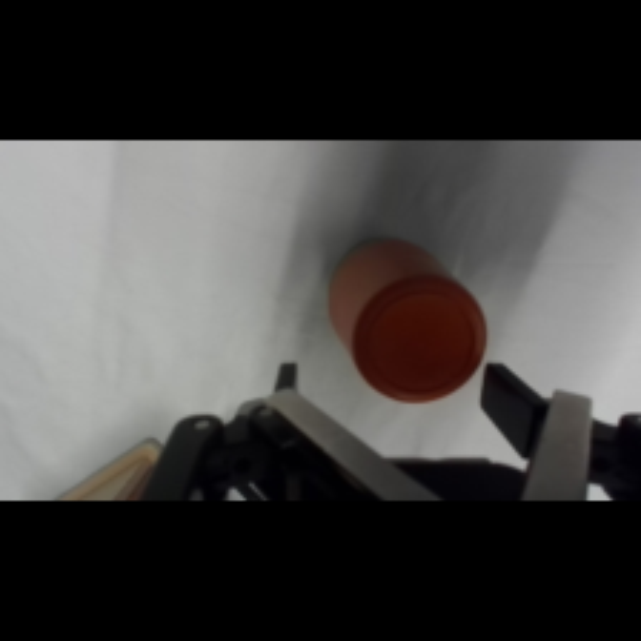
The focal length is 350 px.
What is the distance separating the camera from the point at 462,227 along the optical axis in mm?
225

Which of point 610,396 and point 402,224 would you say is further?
point 610,396

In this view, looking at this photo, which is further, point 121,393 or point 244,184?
point 121,393

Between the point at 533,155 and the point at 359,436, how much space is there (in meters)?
0.223

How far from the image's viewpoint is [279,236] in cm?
23.1

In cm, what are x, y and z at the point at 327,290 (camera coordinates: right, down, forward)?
(0.4, -2.4, 23.8)

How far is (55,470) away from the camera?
28.4 centimetres

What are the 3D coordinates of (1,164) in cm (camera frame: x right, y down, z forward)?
(-20.8, -10.4, 22.4)

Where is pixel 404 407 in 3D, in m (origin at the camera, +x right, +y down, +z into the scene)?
(0.063, 0.063, 0.260)

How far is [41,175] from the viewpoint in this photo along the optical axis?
22.5 cm

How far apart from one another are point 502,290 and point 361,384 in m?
0.117

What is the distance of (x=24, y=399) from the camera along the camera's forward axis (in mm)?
268

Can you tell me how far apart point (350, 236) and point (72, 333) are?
0.212 metres

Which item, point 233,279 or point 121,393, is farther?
point 121,393

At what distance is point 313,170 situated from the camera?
0.219 metres

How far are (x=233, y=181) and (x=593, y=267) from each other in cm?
24.3

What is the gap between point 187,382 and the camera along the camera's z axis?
0.260m

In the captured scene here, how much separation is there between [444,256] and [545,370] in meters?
0.113

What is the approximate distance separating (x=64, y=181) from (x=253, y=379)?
7.12 inches

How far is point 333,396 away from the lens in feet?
0.851

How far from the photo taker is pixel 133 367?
258mm
